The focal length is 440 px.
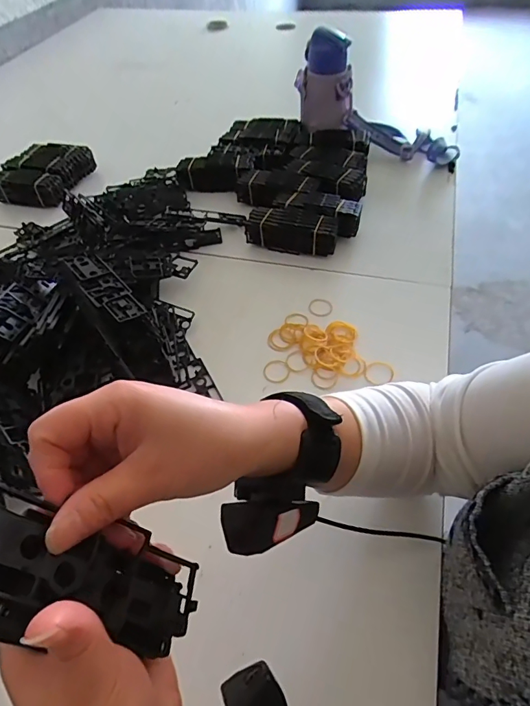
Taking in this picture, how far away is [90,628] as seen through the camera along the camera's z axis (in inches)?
6.46

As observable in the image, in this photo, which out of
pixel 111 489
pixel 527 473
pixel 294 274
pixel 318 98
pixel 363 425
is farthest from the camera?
pixel 318 98

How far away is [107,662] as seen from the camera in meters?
0.172

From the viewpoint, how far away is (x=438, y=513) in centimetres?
36.4

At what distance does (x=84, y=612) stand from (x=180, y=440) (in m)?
0.077

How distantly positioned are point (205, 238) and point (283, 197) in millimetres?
140

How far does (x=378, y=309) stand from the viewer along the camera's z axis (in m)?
0.631

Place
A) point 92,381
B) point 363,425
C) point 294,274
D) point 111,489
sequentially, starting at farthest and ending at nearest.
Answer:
point 294,274 > point 92,381 > point 363,425 > point 111,489

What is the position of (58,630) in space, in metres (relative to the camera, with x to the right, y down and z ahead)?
(-0.071, 0.096, 0.150)

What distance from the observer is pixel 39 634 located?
148 mm

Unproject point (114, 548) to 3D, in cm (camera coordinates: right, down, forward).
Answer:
(-7.4, 9.6, 21.4)

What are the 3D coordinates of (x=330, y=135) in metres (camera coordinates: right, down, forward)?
(0.117, -0.390, 0.783)

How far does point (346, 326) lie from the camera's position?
1.711 feet

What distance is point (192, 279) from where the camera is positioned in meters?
0.570

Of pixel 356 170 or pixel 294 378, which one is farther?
pixel 356 170

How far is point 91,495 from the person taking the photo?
192mm

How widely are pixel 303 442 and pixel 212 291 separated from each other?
14.14 inches

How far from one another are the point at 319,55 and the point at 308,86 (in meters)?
0.064

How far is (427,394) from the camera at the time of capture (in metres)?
0.350

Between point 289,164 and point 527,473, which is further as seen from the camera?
point 289,164

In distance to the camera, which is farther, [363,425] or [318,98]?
[318,98]

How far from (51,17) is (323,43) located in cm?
110.5

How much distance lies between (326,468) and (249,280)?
1.253ft
